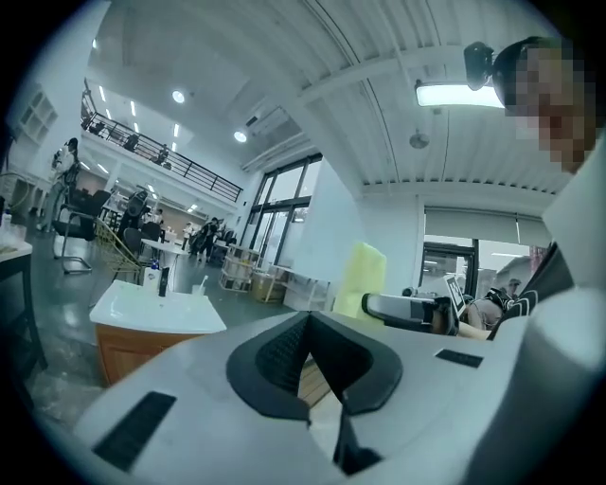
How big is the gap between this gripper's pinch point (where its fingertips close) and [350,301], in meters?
0.049

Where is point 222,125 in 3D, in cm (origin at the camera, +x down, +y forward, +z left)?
(-414.0, 387.3, 293.7)

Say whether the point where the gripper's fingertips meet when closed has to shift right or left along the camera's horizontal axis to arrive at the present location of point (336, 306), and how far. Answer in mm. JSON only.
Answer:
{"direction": "right", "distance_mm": 25}

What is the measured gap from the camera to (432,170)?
5.201 ft

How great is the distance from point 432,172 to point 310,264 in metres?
2.705

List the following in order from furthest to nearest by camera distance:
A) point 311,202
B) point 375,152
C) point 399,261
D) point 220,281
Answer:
point 311,202, point 220,281, point 399,261, point 375,152

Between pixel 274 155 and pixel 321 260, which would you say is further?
pixel 274 155

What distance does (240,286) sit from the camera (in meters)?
2.742

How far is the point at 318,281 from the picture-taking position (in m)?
2.322

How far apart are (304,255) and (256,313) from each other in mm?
1525

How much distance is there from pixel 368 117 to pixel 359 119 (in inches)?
4.51

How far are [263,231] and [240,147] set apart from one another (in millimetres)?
3885

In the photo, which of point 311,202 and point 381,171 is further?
point 311,202

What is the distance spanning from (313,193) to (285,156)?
2.503 meters

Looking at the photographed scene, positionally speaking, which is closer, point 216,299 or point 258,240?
point 216,299

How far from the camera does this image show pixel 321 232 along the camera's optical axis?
9.768 ft

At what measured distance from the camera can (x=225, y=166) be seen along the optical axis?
542.0 centimetres

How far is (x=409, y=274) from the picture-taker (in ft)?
5.953

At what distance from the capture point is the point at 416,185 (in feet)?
6.434

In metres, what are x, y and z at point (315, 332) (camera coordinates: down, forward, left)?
(0.064, 0.091, -0.007)

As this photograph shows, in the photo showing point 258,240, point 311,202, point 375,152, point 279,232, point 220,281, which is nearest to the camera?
point 375,152

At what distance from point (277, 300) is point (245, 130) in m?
5.533

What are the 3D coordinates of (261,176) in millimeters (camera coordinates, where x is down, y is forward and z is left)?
(-2941, 6056, 1975)

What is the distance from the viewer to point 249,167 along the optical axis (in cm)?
597.2

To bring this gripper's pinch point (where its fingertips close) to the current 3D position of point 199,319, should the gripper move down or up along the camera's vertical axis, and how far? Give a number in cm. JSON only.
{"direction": "down", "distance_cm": 32.6}

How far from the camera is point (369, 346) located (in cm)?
5.7

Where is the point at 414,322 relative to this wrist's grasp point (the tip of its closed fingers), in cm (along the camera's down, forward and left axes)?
(4.3, 2.2, -12.1)
